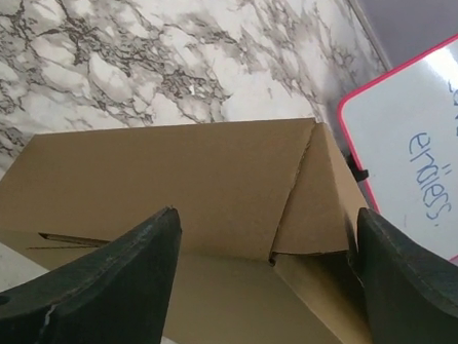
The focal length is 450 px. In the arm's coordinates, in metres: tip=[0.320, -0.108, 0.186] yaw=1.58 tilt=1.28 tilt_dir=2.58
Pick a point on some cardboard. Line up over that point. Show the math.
Cardboard: at (255, 180)
Spot straight below the gripper: (266, 216)
Offset right in the picture ≈ 0.008 m, ignoring height (the point only appears left of the landing spot because of the viewpoint)
Offset up in the picture ≈ 0.012 m
Picture right, in the arm's axes = (cos(yaw), sin(yaw)) = (cos(1.58), sin(1.58)) = (-0.009, 1.000)
Picture up, in the arm's axes = (-sin(yaw), cos(yaw)) = (-1.000, -0.009)
Move = offset right × picture right + offset up × picture up = 0.008 × (-0.009, 1.000) + 0.012 × (-1.000, -0.009) = (-0.012, 0.008) m
Goal = tip + move = (0.320, -0.108) + (-0.012, 0.008) = (0.308, -0.100) m
Length of the move = √((-0.012)² + 0.008²) = 0.014 m
Lined up before the move (within 0.02 m)? 0.014 < 0.02, so yes
